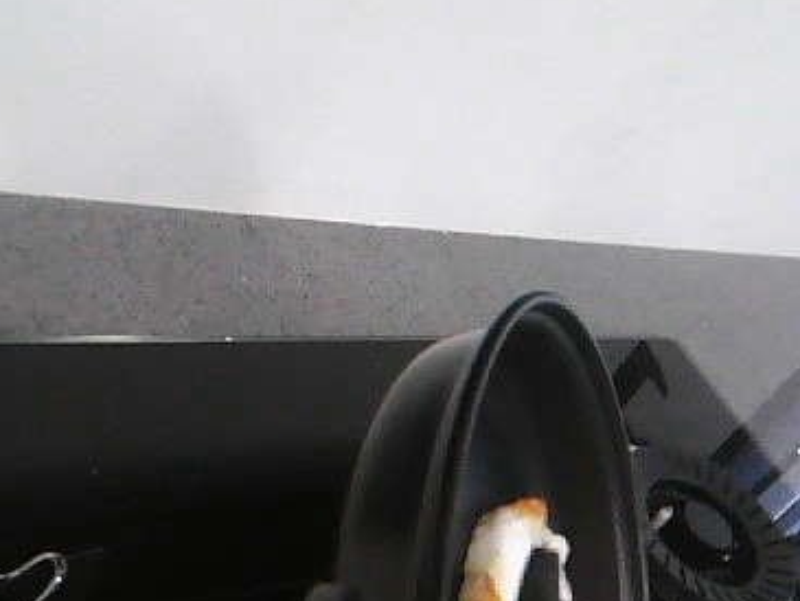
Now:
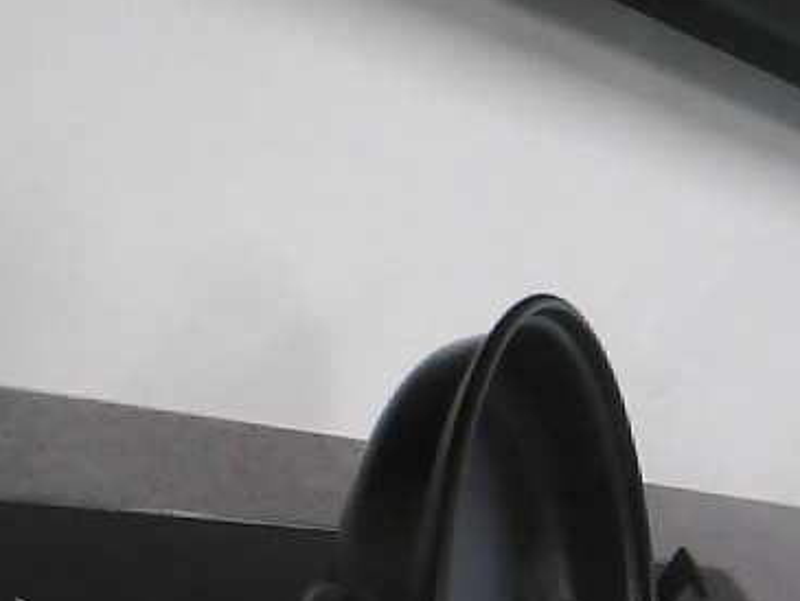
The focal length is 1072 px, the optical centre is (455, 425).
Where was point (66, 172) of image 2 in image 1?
out of view
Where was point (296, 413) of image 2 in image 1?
[221, 194]
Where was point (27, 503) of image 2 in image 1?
out of view
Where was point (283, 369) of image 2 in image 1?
[204, 147]
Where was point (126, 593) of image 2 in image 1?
[60, 443]
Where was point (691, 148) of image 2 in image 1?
out of view
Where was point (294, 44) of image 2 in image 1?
out of view
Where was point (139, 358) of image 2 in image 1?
[32, 144]
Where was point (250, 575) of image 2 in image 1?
[195, 404]
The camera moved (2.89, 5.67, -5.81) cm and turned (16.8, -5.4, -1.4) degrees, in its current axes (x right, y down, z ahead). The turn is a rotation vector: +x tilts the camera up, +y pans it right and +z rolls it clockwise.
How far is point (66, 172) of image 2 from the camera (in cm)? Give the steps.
Same point in image 1: out of view, so can't triangulate
Estimated depth ≈ 51.8 cm
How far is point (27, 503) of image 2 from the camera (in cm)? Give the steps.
Same point in image 1: out of view, so can't triangulate
Estimated depth ≈ 50.3 cm
